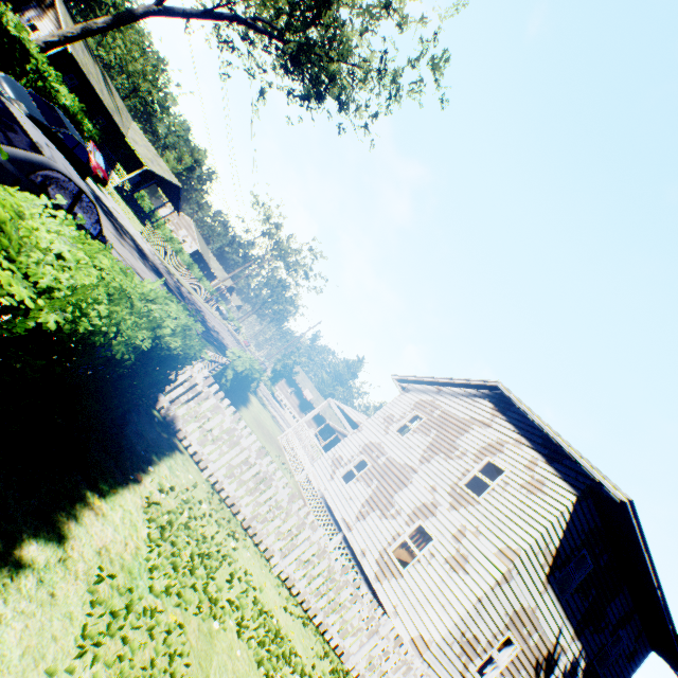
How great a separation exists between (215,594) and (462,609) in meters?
7.96

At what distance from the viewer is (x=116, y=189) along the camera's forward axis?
41.2 meters

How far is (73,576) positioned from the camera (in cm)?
300

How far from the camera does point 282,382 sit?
2404 inches

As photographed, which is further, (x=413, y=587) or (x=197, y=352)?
(x=413, y=587)

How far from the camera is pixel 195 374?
7.33 metres

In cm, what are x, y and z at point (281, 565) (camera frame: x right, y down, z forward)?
(-121, 474, 711)

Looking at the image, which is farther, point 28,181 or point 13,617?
point 28,181

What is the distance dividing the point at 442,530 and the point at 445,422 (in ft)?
17.0

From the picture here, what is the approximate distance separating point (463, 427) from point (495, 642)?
280 inches

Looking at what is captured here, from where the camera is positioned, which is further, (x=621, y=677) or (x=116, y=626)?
(x=621, y=677)

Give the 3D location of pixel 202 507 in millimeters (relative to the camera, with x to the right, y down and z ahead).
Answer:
(-2455, 3047, 6113)

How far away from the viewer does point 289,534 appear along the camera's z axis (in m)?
7.21

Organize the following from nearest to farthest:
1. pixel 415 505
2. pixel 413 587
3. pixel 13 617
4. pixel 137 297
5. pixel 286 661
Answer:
pixel 13 617 → pixel 137 297 → pixel 286 661 → pixel 413 587 → pixel 415 505

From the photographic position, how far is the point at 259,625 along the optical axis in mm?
5164

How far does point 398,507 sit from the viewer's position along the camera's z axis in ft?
43.3

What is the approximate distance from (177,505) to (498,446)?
1183cm

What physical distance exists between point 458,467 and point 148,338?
503 inches

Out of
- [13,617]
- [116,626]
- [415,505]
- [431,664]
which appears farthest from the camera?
[415,505]

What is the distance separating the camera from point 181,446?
7098 millimetres

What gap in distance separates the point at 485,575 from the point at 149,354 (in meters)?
10.9

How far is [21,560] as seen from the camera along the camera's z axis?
2689mm

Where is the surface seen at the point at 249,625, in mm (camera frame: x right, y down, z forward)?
(-1288, 4124, 4879)
